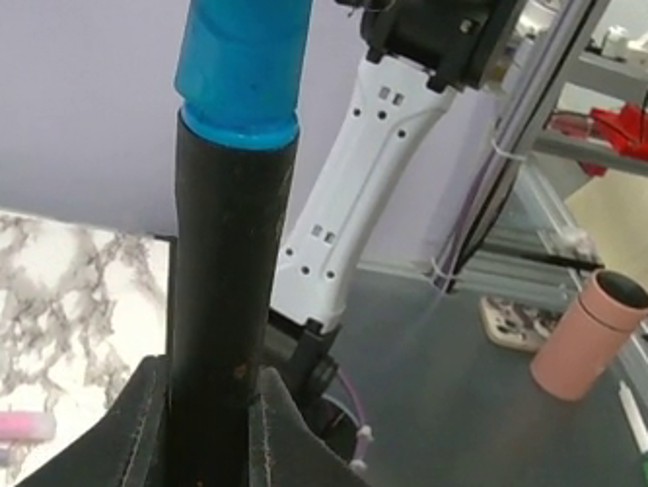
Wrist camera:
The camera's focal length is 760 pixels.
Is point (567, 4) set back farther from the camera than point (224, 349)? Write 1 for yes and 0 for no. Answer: 1
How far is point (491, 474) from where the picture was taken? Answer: 70.8 cm
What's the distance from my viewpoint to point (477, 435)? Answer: 74.3 cm
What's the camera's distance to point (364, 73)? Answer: 51.0 cm
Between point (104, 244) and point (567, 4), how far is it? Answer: 52.1 cm
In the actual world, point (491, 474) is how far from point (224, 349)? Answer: 64.7 cm
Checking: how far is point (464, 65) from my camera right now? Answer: 48.3 cm
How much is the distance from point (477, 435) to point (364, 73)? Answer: 39.7 cm
